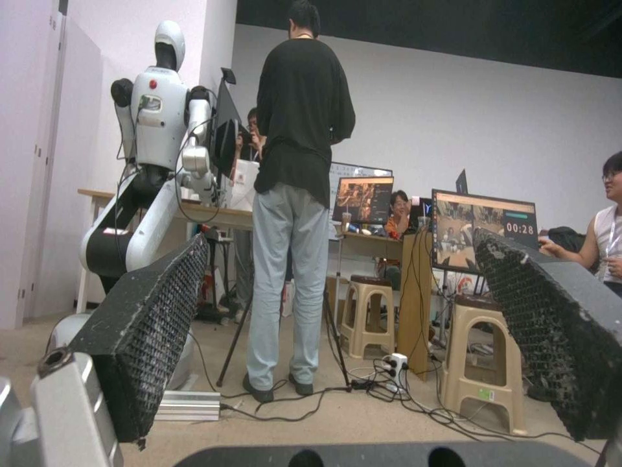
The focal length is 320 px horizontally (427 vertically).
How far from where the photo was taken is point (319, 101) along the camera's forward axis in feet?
4.635

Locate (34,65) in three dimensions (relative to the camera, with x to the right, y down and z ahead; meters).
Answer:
(-1.467, -0.664, 1.652)

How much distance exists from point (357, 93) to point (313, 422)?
352.3cm

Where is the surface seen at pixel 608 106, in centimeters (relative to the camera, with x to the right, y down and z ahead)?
(390.2, -125.6, 412.9)

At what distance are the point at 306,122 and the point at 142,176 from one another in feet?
2.317

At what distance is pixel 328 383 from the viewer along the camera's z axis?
5.325 ft

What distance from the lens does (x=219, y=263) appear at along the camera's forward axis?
279.3cm

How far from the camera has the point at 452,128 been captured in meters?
4.106

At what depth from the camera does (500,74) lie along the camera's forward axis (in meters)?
4.130

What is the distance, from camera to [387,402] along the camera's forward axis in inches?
59.79

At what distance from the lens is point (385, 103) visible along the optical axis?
13.491 feet

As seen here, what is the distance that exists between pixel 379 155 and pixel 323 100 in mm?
2803

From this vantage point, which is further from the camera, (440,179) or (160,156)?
(440,179)

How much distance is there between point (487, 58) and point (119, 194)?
4.501 metres

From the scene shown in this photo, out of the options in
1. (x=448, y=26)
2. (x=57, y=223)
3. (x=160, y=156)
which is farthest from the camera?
(x=448, y=26)

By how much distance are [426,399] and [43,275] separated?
2.153 metres

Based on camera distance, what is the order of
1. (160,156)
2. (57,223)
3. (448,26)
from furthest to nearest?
(448,26)
(57,223)
(160,156)

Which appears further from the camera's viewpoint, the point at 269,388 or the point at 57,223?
the point at 57,223

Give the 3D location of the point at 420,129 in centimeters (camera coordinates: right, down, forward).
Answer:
(141.7, -102.0, 410.4)

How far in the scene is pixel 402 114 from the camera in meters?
4.109

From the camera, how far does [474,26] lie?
3977 mm

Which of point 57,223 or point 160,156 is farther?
point 57,223

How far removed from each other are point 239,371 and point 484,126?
3953mm
